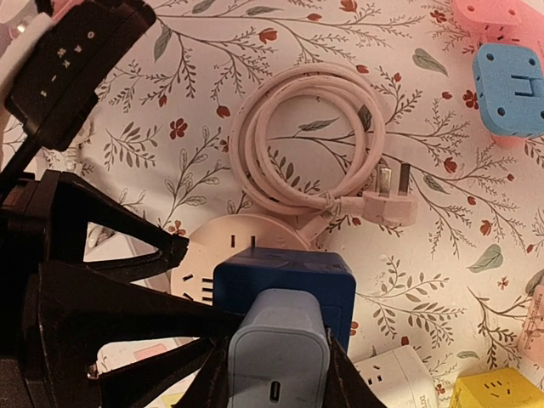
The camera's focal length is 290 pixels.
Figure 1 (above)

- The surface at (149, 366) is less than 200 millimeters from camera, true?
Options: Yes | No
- Yes
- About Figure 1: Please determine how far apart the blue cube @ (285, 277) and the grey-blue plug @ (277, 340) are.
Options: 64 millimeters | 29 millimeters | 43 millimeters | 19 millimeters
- 43 millimeters
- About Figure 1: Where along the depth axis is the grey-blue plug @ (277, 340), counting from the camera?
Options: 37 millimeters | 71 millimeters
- 71 millimeters
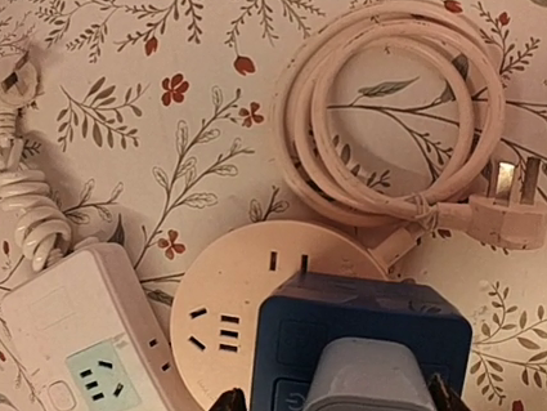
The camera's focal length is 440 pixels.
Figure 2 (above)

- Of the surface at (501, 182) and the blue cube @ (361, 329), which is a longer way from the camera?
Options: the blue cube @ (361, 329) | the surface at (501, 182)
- the surface at (501, 182)
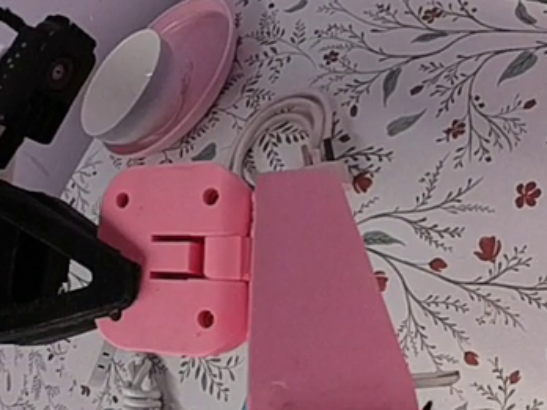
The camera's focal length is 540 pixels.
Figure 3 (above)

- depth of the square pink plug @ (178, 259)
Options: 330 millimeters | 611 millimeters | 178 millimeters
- 178 millimeters
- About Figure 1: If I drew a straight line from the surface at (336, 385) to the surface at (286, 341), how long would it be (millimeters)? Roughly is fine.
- 19 millimeters
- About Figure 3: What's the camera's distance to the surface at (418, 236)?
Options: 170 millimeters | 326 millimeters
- 326 millimeters
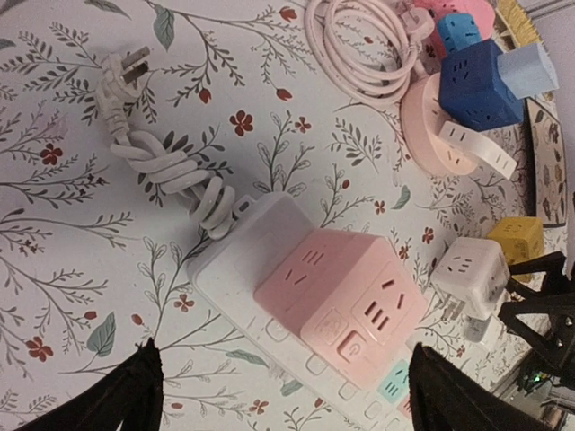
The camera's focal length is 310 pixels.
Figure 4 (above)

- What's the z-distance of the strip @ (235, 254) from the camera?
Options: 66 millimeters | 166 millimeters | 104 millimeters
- 166 millimeters
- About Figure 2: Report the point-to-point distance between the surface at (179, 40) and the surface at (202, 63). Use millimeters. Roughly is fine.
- 21 millimeters
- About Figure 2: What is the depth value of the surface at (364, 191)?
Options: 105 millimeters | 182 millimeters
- 182 millimeters
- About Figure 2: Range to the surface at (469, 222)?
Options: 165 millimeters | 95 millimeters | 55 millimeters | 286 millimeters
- 165 millimeters
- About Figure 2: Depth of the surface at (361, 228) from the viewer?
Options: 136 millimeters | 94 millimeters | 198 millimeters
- 198 millimeters
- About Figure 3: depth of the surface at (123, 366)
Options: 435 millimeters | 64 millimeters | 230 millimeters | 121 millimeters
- 435 millimeters
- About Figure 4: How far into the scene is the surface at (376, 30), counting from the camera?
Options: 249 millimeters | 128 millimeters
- 249 millimeters
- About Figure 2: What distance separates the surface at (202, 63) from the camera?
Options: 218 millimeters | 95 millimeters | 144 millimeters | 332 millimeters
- 218 millimeters
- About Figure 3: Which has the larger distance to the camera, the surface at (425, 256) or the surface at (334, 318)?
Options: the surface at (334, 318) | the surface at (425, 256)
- the surface at (425, 256)
